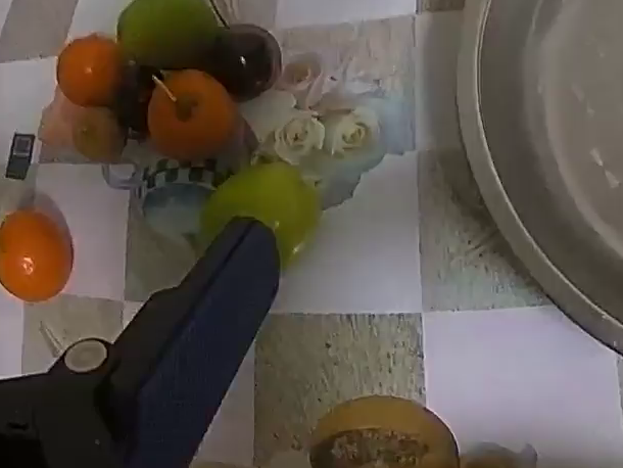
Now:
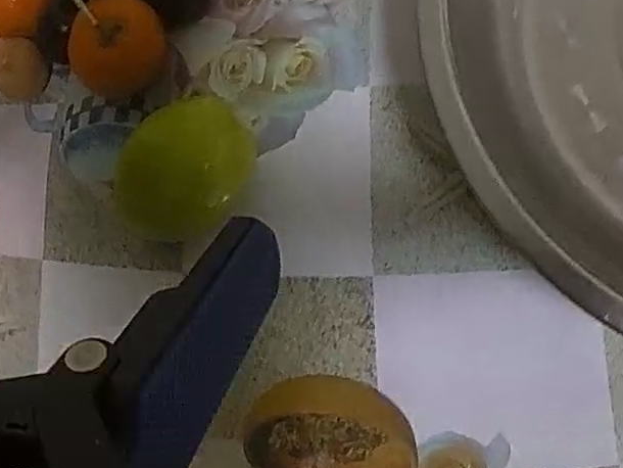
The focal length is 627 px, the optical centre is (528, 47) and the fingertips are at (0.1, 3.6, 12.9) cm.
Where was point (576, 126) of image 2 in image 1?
[593, 183]
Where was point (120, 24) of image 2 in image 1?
[195, 99]
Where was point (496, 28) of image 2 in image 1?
[524, 99]
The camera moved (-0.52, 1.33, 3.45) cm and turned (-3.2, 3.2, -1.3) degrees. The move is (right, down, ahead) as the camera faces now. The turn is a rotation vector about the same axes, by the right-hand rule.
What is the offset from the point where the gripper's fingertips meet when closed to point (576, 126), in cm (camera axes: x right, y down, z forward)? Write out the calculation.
In image 1: (593, 183)
Lens distortion: small
With the camera's turn undone = (593, 183) rotated by (3.2, -3.2, 1.3) degrees = (555, 147)
Shift in x = 555 - 576 = -21 px
Pixels from centre = 555 - 528 = 27 px
Depth = (focal length * move right - pixels from centre * move ahead) / shift = (627 * (-0.52) - 27 * 3.45) / (-21) = (-326.04 - 93.15) / (-21) = -419.19 / (-21) = 20.0 cm
Right of the camera = (x - centre x) * depth / focal length = (576 - 528) * 20.0 / 627 = 1.5 cm
Down from the camera = (y - centre y) * depth / focal length = (126 - 47) * 20.0 / 627 = 2.5 cm
Offset = (right, down, depth) - fingertips = (1.5, 2.5, 20.0) - (0.1, 3.6, 12.9) = (1.4, -1.1, 7.1) cm
Is that point where the fingertips would close? no
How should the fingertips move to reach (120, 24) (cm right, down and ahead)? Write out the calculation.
In image 1: (195, 99)
Lens distortion: too large to triangulate
Estimated depth ≈ 18.0 cm
Right of the camera ≈ -13.9 cm
Down from the camera ≈ -0.8 cm
Offset = (right, down, depth) - fingertips = (-13.9, -0.8, 18.0) - (0.1, 3.6, 12.9) = (-14.0, -4.4, 5.1) cm
Is that point where the fingertips would close? no
